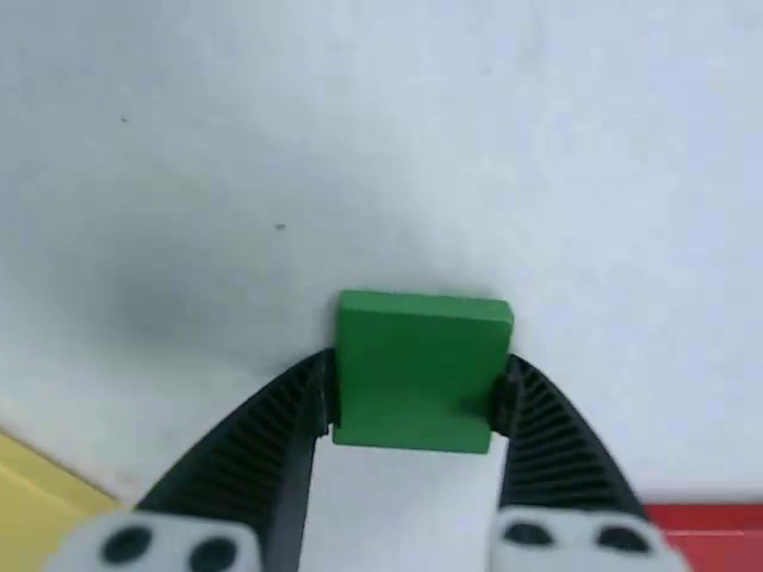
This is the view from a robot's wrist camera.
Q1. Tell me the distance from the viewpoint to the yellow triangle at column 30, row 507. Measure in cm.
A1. 13 centimeters

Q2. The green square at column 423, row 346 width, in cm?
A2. 4 centimeters

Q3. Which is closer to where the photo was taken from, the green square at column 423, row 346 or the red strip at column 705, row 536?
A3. the green square

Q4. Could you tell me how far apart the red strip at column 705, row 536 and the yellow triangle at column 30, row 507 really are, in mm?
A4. 165 millimeters

